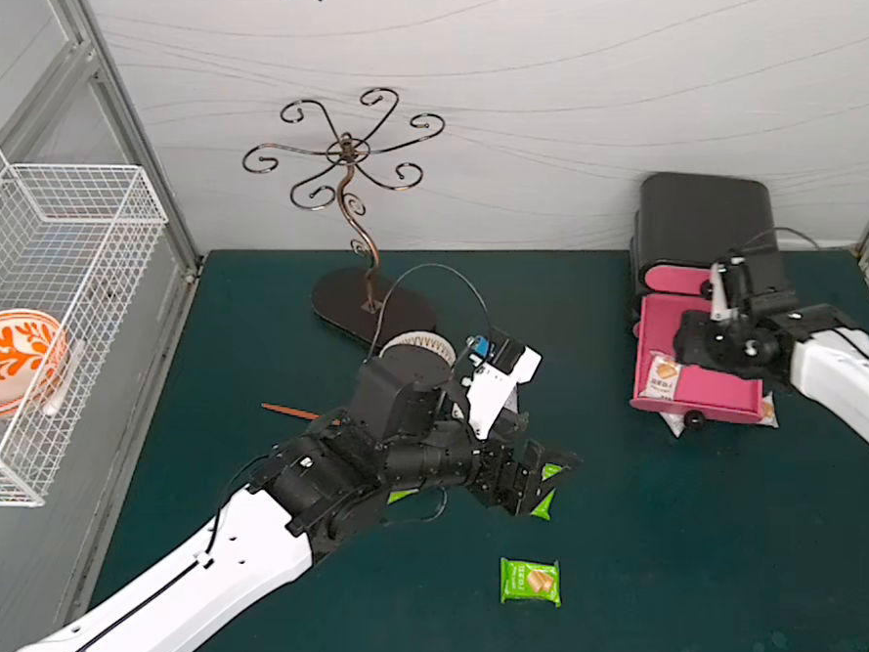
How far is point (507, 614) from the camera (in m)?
0.858
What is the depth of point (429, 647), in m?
0.832
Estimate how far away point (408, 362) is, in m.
0.564
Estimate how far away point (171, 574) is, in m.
0.460
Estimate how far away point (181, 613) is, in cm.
45.2
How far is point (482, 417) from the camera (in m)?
0.632
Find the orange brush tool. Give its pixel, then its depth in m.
(321, 418), 0.577 m
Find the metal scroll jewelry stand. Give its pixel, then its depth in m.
(368, 301), 1.140 m
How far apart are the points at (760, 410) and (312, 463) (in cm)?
68.0
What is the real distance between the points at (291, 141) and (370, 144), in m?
0.104
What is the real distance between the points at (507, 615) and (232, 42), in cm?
83.9
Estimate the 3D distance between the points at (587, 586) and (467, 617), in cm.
15.0
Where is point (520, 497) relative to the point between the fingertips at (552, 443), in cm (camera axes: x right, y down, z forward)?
-3.4, 3.0, -9.1
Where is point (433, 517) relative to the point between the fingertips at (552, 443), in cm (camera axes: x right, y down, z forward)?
-11.2, 5.7, -5.9
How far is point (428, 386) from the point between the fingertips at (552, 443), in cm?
20.5
